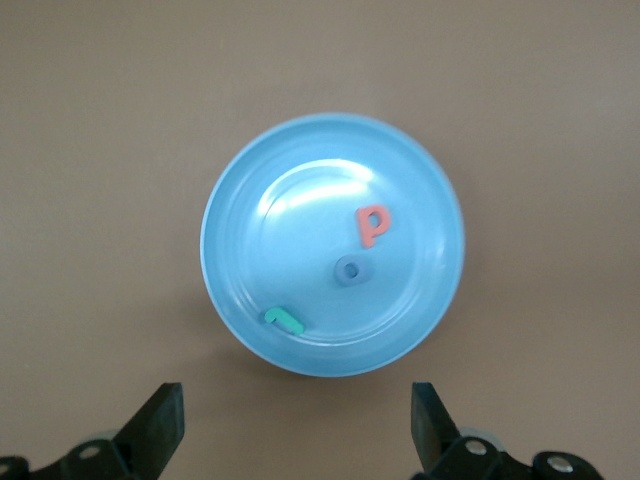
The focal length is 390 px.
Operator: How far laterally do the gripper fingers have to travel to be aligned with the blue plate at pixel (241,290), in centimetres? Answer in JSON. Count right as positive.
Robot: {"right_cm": -5}
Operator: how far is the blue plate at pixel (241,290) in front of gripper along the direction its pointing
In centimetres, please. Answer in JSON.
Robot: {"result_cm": 14}
